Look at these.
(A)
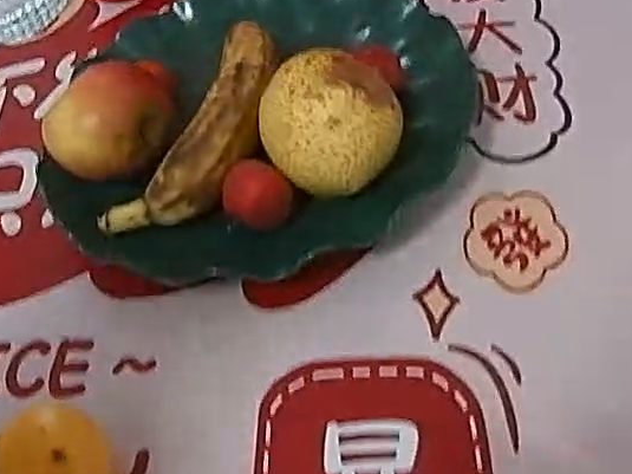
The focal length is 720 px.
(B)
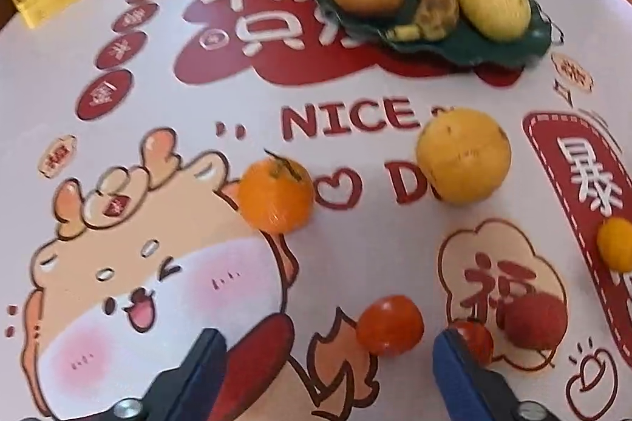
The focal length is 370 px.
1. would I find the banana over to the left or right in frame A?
left
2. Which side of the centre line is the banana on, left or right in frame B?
right
